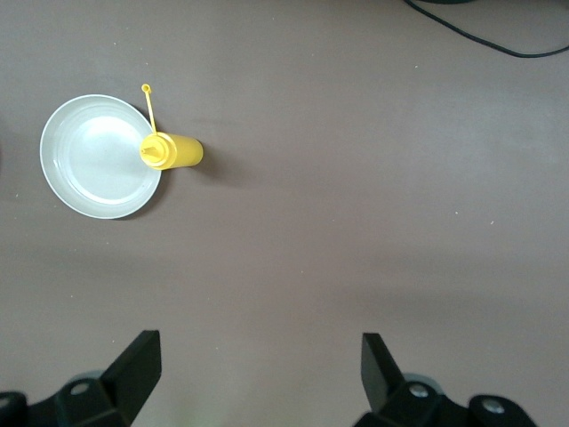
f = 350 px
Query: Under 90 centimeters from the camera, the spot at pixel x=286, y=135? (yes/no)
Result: yes
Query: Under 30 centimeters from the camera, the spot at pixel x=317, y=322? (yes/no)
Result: no
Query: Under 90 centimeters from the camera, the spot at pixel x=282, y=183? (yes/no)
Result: yes
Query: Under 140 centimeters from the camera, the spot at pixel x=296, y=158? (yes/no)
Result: yes
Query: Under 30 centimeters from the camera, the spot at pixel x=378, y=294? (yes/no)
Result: no
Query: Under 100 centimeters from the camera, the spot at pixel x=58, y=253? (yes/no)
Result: yes
